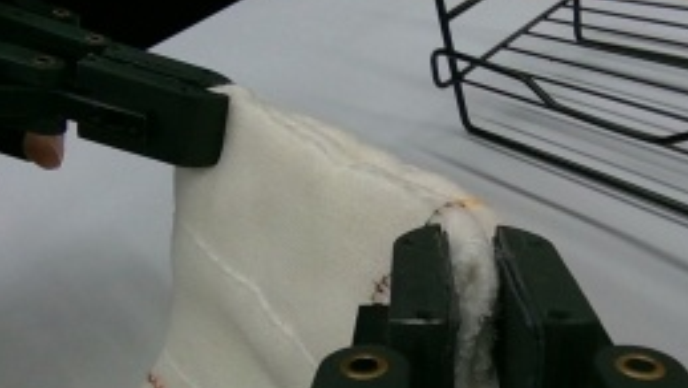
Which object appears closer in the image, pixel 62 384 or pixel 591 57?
pixel 62 384

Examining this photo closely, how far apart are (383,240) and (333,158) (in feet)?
0.106

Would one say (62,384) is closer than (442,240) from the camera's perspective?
No

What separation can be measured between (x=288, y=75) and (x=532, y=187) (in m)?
0.230

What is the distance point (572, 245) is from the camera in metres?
0.231

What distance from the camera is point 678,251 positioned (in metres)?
0.211

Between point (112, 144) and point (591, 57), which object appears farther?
point (591, 57)

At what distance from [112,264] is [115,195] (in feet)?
0.229

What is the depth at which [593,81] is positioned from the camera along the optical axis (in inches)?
12.47

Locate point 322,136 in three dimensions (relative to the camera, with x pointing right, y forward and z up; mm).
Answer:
(-5, 161, 15)

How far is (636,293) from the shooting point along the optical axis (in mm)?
203

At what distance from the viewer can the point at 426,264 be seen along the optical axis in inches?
3.52

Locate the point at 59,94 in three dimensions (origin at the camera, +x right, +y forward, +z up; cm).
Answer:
(-7.5, 16.8, 2.6)

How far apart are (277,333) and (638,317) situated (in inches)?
5.14

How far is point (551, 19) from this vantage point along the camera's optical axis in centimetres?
37.7

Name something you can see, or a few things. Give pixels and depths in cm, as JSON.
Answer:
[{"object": "cloth", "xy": [282, 264], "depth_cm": 15.4}]

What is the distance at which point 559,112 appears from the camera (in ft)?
0.996

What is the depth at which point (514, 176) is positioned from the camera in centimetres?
27.5
